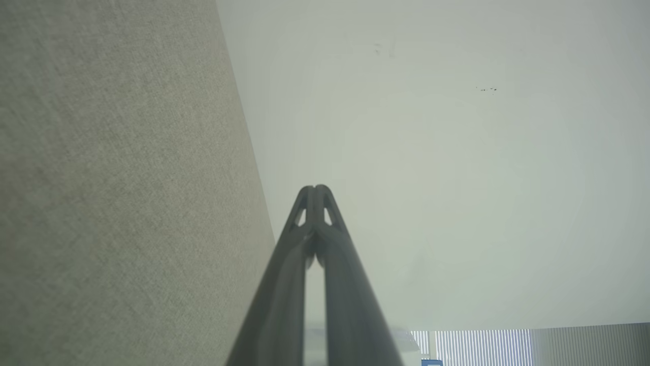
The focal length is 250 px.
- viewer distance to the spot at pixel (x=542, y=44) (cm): 49.9
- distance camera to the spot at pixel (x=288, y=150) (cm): 65.8
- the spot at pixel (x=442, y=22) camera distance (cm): 49.6
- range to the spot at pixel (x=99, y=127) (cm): 14.5
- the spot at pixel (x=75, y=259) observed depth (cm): 12.9
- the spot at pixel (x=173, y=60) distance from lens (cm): 21.8
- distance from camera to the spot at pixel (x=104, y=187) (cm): 14.8
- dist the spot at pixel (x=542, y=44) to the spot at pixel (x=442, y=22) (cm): 21.9
